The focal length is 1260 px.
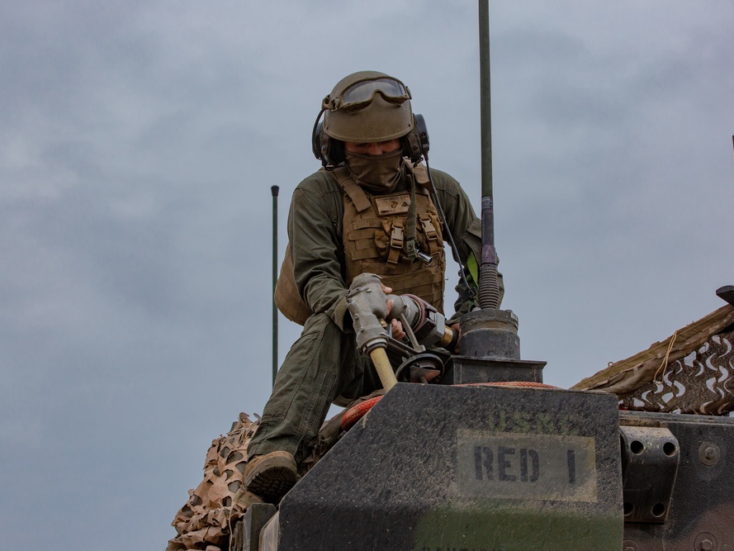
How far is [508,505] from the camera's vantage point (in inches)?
150

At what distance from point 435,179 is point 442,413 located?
269cm

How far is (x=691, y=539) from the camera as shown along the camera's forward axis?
174 inches

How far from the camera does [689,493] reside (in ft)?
14.5

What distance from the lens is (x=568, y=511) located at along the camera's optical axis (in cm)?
385

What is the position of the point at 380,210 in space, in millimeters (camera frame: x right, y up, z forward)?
(62, 307, 5922)

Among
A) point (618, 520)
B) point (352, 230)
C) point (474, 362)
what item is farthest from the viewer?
point (352, 230)

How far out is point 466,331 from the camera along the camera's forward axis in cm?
510

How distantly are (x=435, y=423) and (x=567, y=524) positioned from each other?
1.67 ft

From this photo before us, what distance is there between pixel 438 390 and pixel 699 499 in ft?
3.93

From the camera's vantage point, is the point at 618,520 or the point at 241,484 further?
the point at 241,484

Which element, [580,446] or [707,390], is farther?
[707,390]

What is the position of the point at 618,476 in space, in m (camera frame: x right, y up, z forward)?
(0.79, -0.63, 3.96)

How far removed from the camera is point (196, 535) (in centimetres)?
554

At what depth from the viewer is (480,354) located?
4.98 m

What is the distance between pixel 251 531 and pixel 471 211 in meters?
2.48

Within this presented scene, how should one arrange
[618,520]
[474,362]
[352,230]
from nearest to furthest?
[618,520], [474,362], [352,230]

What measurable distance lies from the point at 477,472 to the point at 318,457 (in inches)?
60.7

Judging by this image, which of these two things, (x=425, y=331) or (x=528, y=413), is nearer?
(x=528, y=413)

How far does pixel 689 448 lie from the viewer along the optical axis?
4465mm

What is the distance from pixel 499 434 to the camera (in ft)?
12.7

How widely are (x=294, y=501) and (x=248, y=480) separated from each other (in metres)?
1.35

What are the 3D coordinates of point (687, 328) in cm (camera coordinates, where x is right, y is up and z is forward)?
(154, -25, 603)
